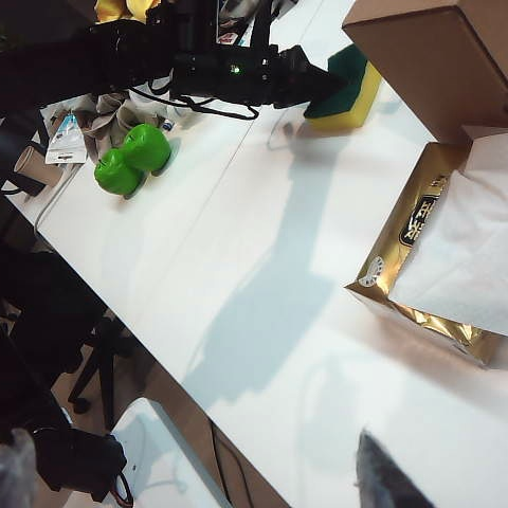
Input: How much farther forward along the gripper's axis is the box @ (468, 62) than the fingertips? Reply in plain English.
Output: I'd say 229 mm.
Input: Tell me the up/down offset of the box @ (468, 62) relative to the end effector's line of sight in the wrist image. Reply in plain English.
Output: Should be 30 mm up.
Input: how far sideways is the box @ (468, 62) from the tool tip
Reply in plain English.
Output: Around 131 mm right.
